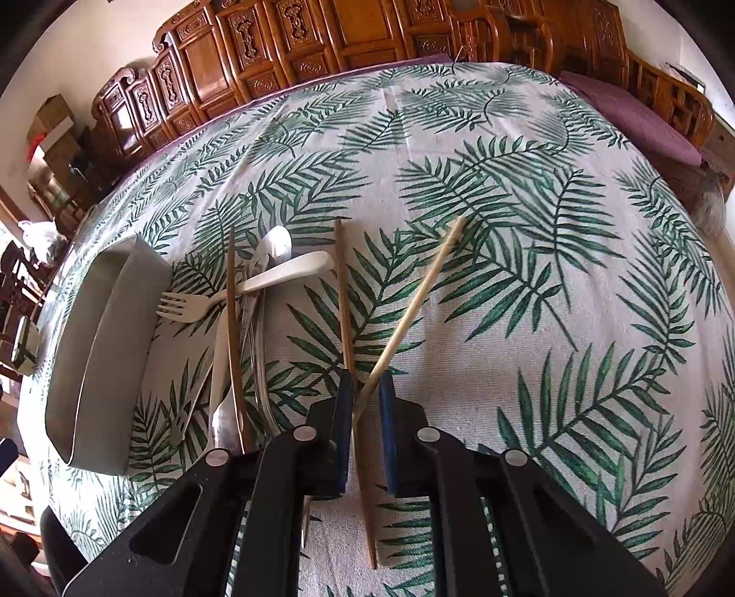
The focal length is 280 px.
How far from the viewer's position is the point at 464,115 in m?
0.242

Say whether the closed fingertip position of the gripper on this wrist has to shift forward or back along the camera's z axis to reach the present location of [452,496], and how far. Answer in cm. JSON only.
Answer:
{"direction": "back", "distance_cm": 7.6}

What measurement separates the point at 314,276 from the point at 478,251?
102 mm

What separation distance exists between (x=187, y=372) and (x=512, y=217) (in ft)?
0.804

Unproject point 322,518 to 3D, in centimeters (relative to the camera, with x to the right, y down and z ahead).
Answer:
(-2.1, 9.9, 10.7)

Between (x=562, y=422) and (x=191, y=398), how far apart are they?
214mm

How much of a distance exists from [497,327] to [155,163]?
2.518ft

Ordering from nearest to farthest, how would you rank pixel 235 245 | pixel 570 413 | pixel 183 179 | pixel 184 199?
pixel 570 413
pixel 235 245
pixel 184 199
pixel 183 179

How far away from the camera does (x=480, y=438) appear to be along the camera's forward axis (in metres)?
0.111

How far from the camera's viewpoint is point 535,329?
12.7cm

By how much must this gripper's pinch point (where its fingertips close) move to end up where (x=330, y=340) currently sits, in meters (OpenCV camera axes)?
(-0.020, -0.020, 0.023)

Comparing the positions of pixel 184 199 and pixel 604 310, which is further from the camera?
pixel 184 199

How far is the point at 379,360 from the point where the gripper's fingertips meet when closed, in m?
0.016

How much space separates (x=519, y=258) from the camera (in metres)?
0.149

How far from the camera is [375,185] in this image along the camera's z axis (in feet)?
0.673

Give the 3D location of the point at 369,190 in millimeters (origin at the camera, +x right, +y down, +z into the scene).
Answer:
(3, -92, 204)

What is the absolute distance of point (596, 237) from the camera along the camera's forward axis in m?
0.142

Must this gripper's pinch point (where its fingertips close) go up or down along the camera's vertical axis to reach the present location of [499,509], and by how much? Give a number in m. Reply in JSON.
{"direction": "down", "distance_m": 0.017}

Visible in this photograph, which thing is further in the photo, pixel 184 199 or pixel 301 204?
pixel 184 199

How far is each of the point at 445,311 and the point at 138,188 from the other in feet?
2.164

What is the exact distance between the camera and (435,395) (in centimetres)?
12.6

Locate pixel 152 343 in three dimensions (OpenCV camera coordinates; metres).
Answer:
(-0.178, 0.028, 0.187)

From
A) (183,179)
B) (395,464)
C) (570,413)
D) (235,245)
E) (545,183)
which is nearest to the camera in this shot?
(395,464)

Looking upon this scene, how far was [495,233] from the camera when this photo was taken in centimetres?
16.1

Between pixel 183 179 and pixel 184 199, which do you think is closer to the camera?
pixel 184 199

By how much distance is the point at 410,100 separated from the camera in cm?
28.3

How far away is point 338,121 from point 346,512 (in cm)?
36.8
